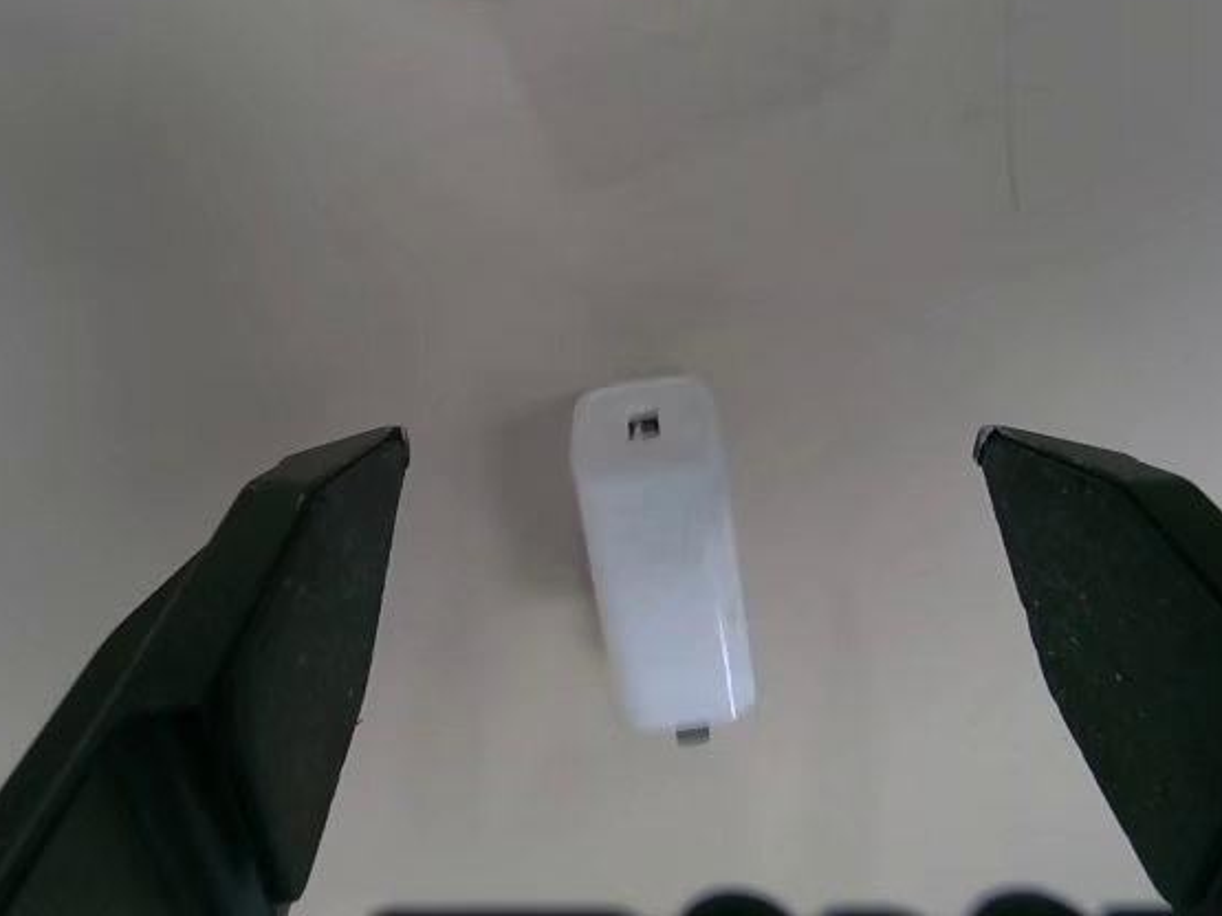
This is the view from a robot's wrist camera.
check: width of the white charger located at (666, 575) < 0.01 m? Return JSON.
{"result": false}
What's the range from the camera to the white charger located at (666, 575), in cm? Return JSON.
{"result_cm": 13.4}
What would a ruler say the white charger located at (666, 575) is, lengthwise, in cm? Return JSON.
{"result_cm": 6.0}
